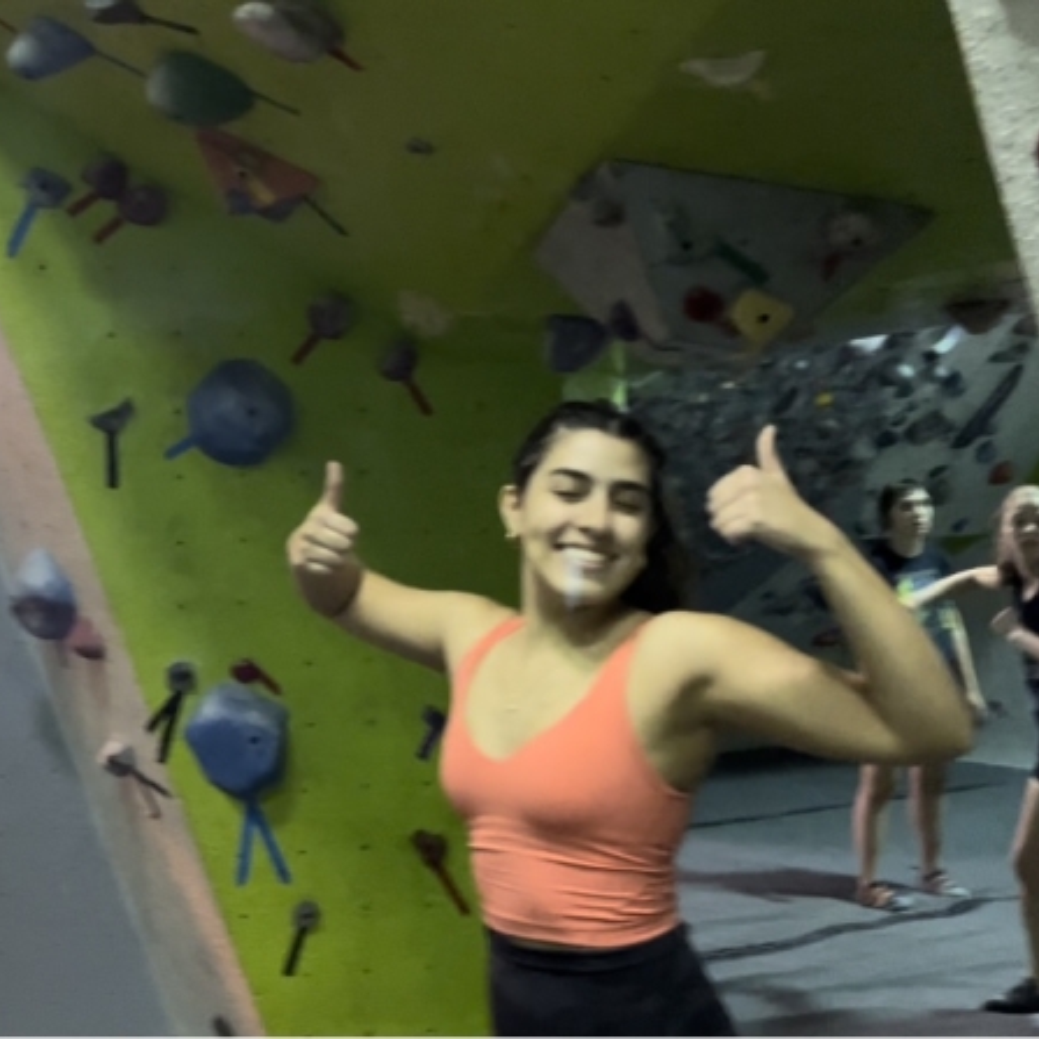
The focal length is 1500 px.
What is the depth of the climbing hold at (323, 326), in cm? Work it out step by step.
Endpoints: (292, 355), (357, 317)
Physical size: about 12.7 cm
Apparent size = sqrt((357 - 292)^2 + (355 - 317)^2) = 75 px
Depth = focal length * physical size / apparent size = 1500 * 12.7 / 75 = 254.0 cm
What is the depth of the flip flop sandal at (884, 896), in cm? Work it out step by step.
Endpoints: (855, 892), (914, 903)
Physical size: about 16.3 cm
Apparent size = sqrt((914 - 855)^2 + (903 - 892)^2) = 60 px
Depth = focal length * physical size / apparent size = 1500 * 16.3 / 60 = 407.5 cm
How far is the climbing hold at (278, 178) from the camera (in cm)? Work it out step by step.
Endpoints: (204, 161), (347, 229)
Physical size: about 23.6 cm
Apparent size = sqrt((347 - 204)^2 + (229 - 161)^2) = 158 px
Depth = focal length * physical size / apparent size = 1500 * 23.6 / 158 = 224.1 cm
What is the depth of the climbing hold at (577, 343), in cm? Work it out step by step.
Endpoints: (544, 340), (609, 340)
Physical size: about 10.7 cm
Apparent size = 609 - 544 = 65 px
Depth = focal length * physical size / apparent size = 1500 * 10.7 / 65 = 246.9 cm
